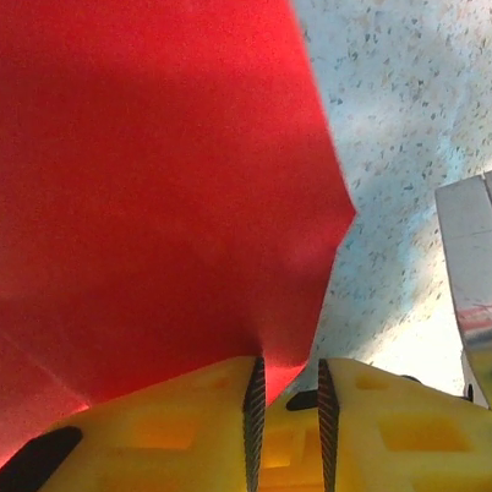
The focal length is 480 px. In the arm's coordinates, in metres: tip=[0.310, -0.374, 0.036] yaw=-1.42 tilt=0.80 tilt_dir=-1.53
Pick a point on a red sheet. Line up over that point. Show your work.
Red sheet: pixel (118, 182)
Spot straight below the gripper: (239, 335)
Error right in the picture ≈ -0.018 m
Error up in the picture ≈ 0.043 m
Picture right, in the arm's axes = (cos(yaw), sin(yaw)) = (cos(-1.42), sin(-1.42)) = (0.150, -0.989)
Picture up, in the arm's axes = (-sin(yaw), cos(yaw)) = (0.989, 0.150)
Move = error right × picture right + error up × picture up = -0.018 × (0.150, -0.989) + 0.043 × (0.989, 0.150) = (0.040, 0.024) m
Target = tip + move = (0.310, -0.374) + (0.040, 0.024) = (0.350, -0.350) m
Distance to move = √(0.040² + 0.024²) = 0.047 m
Lined up before moving (within 0.02 m)? 0.047 ≥ 0.02, so no
